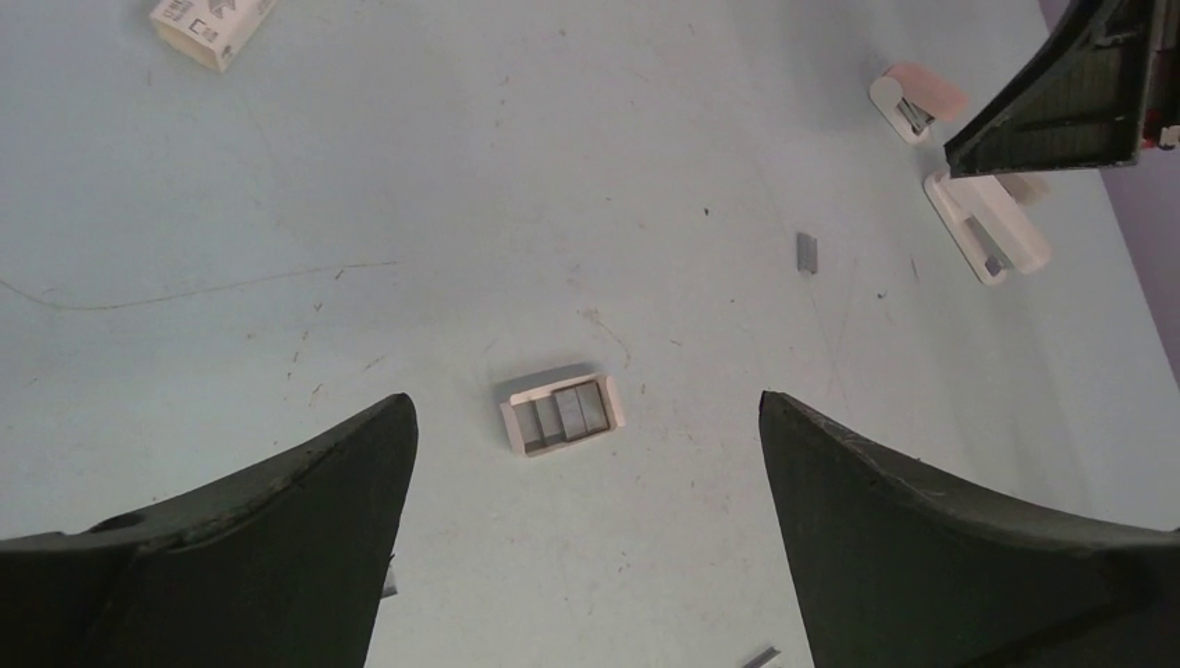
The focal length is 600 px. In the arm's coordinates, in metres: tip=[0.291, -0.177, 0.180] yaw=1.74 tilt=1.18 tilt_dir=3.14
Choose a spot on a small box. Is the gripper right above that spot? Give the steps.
Small box: at (567, 411)
Going straight down, the gripper lands at: (458, 454)
Offset right in the picture ~ 0.056 m
Offset up in the picture ~ 0.025 m
Picture right, in the arm's axes = (cos(yaw), sin(yaw)) = (cos(1.74), sin(1.74)) = (-0.168, 0.986)
Picture up, in the arm's axes = (-sin(yaw), cos(yaw)) = (-0.986, -0.168)
Move = offset right * picture right + offset up * picture up = 0.056 * (-0.168, 0.986) + 0.025 * (-0.986, -0.168) = (-0.034, 0.051) m
Target = tip + move = (0.291, -0.177) + (-0.034, 0.051) = (0.257, -0.126) m
Distance to move = sqrt((-0.034)**2 + 0.051**2) = 0.061 m
Lined up (within 0.02 m)? 0.061 >= 0.02, so no
